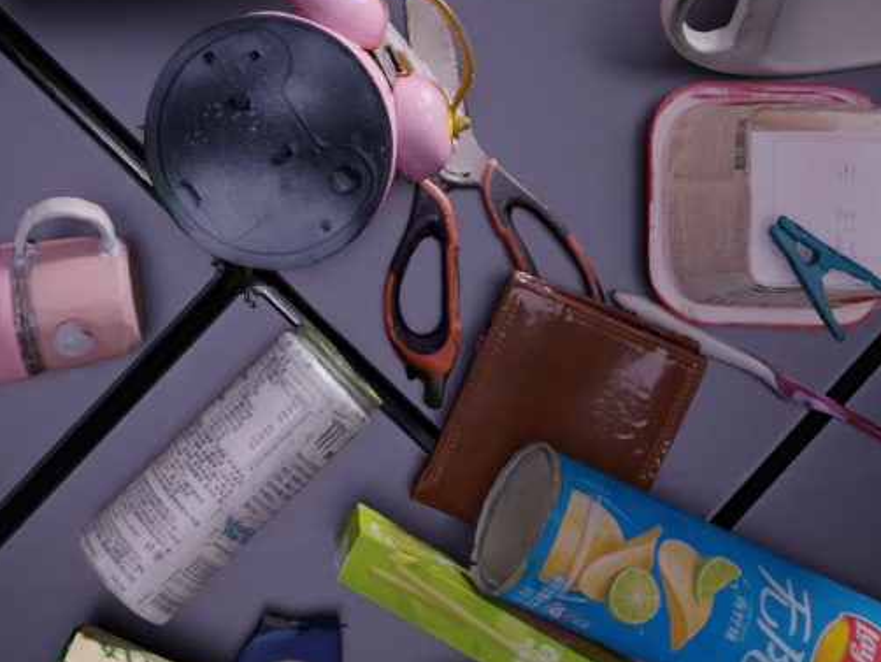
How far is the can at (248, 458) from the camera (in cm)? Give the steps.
Endpoints: (107, 590), (340, 357)
Real size ≈ 15.3 cm
Size in the image = √((340 − 107)² + (590 − 357)²) = 330 px
Focal length ≈ 1610 px
Distance from the camera = focal length × real size / size in the image = 1610 × 15.3 / 330 = 74.6 cm
